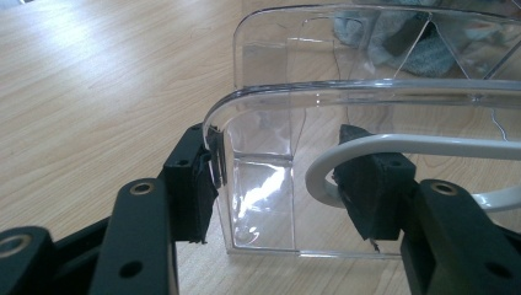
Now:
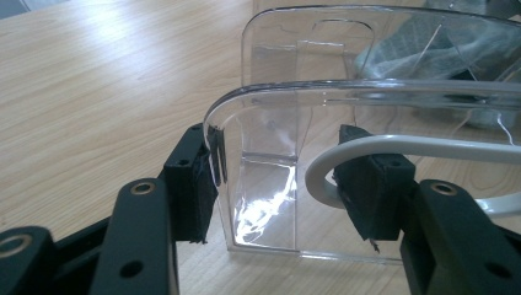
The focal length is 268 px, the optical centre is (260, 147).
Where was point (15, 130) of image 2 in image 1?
out of view
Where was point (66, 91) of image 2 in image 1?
[10, 107]
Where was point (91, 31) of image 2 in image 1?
[35, 40]
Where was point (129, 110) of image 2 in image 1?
[81, 121]
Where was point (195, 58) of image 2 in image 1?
[150, 61]
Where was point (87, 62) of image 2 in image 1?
[32, 73]
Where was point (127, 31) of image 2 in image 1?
[75, 38]
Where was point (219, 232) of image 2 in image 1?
hidden
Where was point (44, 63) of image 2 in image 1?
out of view
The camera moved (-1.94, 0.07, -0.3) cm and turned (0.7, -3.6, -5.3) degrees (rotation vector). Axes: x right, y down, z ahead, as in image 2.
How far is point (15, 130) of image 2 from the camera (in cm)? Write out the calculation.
Same point in image 1: out of view, so can't triangulate
Depth ≈ 23.1 cm
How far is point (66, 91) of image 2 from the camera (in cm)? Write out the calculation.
Same point in image 1: (10, 107)
Lens distortion: small
With the camera's turn undone = (10, 107) rotated by (-0.7, 3.6, 5.3) degrees = (44, 91)
Parallax in x = 44 − 66 = -22 px
Pixels from centre = 44 − 260 = -216 px
Depth = (focal length × move right − pixels from centre × move ahead) / parallax = (268 × (-1.94) − (-216) × (-0.3)) / (-22) = (-519.92 − 64.8) / (-22) = -584.72 / (-22) = 26.6 cm
